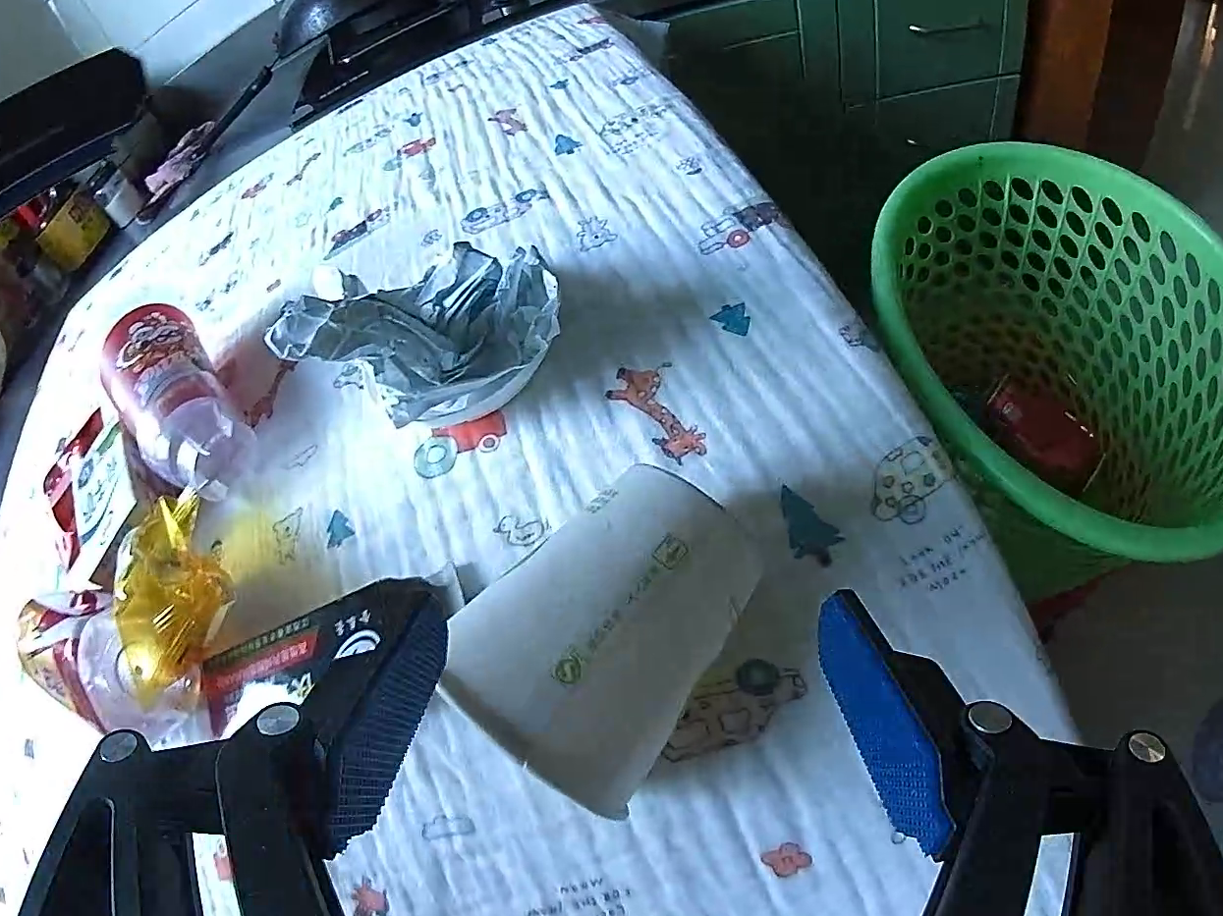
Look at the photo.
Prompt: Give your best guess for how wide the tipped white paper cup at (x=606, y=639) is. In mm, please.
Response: To grasp the tipped white paper cup at (x=606, y=639), the gripper must open about 58 millimeters.

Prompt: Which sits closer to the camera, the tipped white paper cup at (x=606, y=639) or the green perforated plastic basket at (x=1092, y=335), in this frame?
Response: Between the tipped white paper cup at (x=606, y=639) and the green perforated plastic basket at (x=1092, y=335), the one closer to the camera is the tipped white paper cup.

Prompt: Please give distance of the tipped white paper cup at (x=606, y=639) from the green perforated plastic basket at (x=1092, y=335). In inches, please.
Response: Between the tipped white paper cup at (x=606, y=639) and the green perforated plastic basket at (x=1092, y=335), the distance is 17.3 inches.

